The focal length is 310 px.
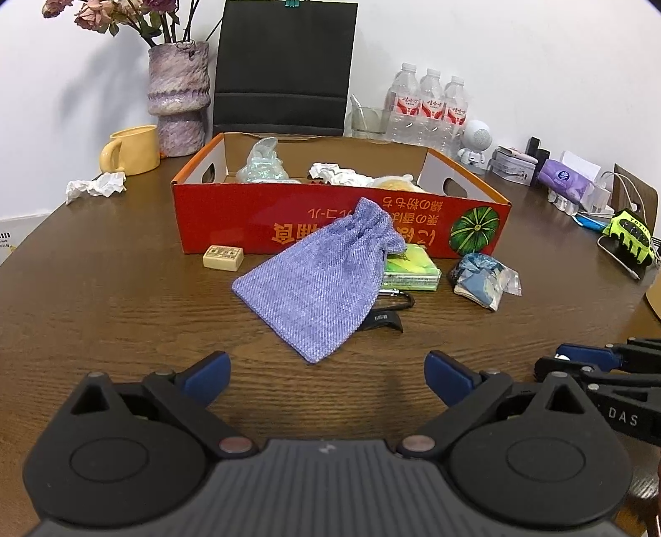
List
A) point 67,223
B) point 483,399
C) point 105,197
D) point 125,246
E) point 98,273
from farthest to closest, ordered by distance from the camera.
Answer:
point 105,197 → point 67,223 → point 125,246 → point 98,273 → point 483,399

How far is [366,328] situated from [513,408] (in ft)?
0.474

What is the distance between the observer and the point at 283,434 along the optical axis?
0.489 ft

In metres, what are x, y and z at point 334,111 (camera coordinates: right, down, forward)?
(0.007, -0.299, 0.543)

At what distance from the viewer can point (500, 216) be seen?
29.1 cm

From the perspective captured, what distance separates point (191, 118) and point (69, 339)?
50.9cm

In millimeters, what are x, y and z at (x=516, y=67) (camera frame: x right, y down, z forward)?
(497, -541, 595)

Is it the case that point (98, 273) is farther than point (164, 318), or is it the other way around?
point (98, 273)

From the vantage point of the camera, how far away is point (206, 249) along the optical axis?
10.68 inches

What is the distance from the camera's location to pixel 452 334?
0.224 m

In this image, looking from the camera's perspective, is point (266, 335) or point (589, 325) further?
point (589, 325)

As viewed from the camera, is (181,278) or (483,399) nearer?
(483,399)

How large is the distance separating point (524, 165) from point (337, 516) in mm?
885

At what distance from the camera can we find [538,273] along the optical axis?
0.320m

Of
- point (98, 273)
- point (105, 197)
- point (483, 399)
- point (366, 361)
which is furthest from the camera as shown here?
point (105, 197)

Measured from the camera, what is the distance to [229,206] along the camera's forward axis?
24.8 centimetres

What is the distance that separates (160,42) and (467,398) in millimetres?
697

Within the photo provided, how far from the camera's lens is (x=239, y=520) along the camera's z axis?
0.119ft

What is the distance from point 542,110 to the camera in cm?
66.6

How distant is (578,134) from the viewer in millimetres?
709

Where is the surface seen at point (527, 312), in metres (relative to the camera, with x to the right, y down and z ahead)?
(0.188, 0.041, 0.254)

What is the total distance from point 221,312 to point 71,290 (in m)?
0.158

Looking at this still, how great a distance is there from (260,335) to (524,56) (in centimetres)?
92.1
